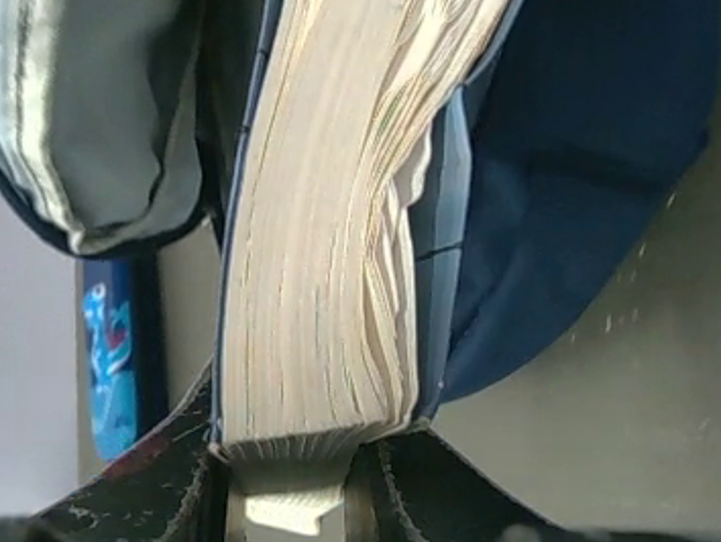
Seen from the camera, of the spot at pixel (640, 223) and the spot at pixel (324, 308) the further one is the spot at pixel (640, 223).
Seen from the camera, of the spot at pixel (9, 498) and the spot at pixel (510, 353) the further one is the spot at pixel (9, 498).
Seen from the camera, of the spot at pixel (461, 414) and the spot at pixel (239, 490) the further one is the spot at pixel (461, 414).
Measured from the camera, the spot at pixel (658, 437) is 30.9 centimetres away.
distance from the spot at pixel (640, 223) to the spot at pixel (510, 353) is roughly 6.9 centimetres
